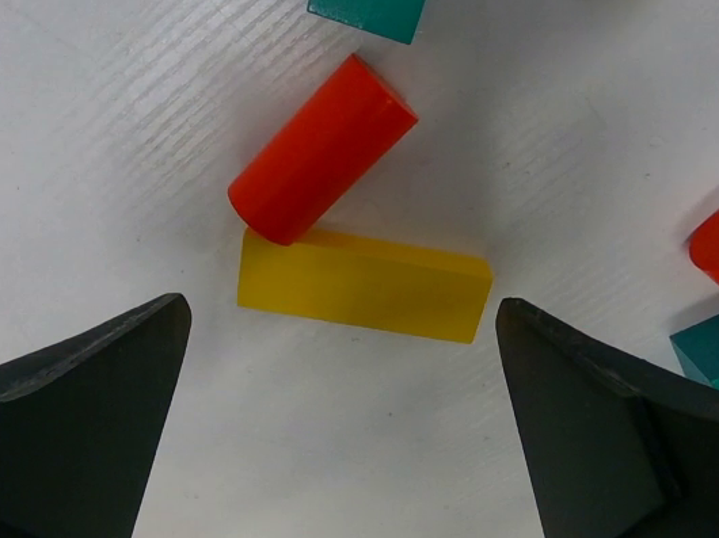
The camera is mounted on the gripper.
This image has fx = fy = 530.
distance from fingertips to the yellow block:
1.2 cm
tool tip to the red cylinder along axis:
1.9 cm
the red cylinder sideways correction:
0.4 cm to the left
